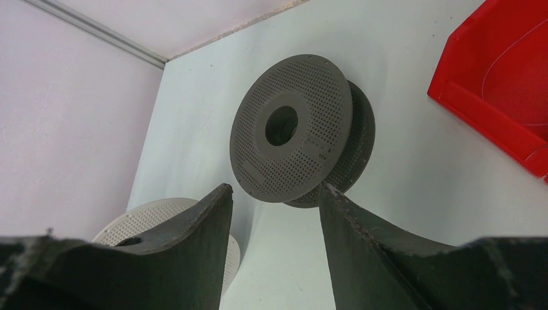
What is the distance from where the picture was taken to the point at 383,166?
0.33m

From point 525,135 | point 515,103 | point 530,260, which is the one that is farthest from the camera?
point 515,103

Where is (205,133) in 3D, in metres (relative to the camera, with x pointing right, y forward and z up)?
(-0.151, 0.595, 0.049)

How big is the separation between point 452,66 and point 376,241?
0.25 metres

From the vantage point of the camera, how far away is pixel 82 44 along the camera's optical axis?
73.6 cm

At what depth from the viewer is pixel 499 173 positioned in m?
0.25

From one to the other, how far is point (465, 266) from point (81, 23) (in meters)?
0.94

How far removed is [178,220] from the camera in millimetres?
93

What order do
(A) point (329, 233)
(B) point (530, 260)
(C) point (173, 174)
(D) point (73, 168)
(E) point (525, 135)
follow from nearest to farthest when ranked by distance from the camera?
1. (B) point (530, 260)
2. (A) point (329, 233)
3. (E) point (525, 135)
4. (C) point (173, 174)
5. (D) point (73, 168)

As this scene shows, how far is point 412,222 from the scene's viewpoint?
0.956 ft

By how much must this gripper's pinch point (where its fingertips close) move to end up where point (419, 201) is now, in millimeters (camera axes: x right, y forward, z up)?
(152, 142, -30)

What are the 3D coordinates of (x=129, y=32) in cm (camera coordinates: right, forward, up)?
(-40.1, 75.2, 33.8)

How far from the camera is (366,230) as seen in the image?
3.28 inches

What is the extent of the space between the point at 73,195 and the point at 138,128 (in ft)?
0.83

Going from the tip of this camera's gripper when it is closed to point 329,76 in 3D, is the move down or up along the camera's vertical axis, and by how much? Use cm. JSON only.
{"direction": "up", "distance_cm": 11.1}

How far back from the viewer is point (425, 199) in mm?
289

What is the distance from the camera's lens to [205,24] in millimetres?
656

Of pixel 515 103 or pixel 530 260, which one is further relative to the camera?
pixel 515 103

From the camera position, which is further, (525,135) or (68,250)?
(525,135)

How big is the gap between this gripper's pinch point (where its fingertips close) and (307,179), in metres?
0.17

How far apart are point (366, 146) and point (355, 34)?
17.8 cm

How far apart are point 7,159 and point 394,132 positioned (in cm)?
82.0

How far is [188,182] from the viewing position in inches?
23.34

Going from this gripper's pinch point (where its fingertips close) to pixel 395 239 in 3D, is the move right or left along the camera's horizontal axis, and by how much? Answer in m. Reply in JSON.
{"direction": "right", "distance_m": 0.032}

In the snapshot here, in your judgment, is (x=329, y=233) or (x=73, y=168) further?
(x=73, y=168)

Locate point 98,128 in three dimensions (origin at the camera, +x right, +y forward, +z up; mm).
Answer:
(-496, 769, 76)

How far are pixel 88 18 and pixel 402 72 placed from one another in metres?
0.79
